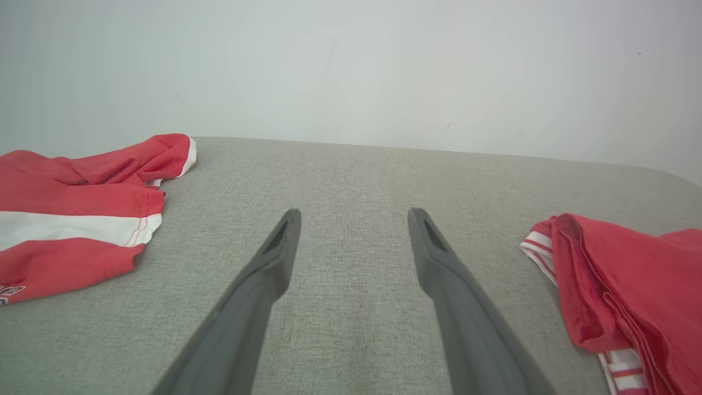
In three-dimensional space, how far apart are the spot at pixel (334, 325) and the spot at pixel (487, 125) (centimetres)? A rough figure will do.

about 61 cm

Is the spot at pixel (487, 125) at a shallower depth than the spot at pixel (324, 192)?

nope

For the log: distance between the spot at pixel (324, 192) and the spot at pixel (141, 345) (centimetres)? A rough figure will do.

about 20 cm

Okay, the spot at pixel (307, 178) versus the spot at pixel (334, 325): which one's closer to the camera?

the spot at pixel (334, 325)

